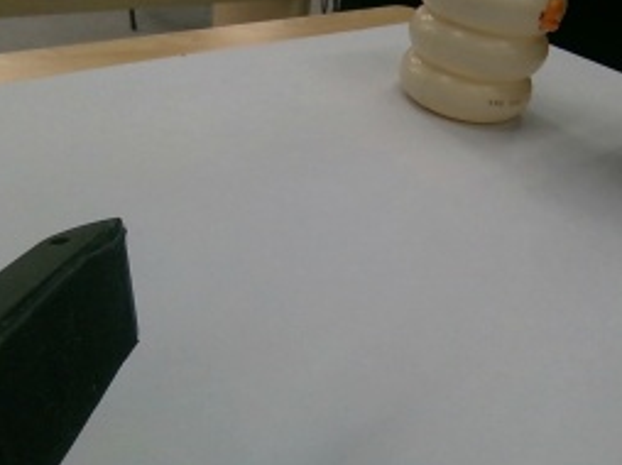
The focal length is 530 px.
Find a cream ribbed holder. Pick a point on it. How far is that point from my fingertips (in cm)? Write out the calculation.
Where the fingertips would meet: at (385, 242), depth: about 11.2 cm
Cream ribbed holder: at (478, 37), depth: about 35.5 cm
Forward = object depth - fingertip depth = 35.5 - 11.2 = 24.3 cm
Right of the fingertips: about 8.4 cm
Down from the fingertips: about -13.3 cm
Total distance = sqrt(forward^2 + right^2 + down^2) = sqrt(24.3^2 + 8.4^2 + (-13.3)^2) = 28.9 cm
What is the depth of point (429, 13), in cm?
37.2
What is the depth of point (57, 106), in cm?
32.3
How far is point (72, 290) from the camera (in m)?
0.073
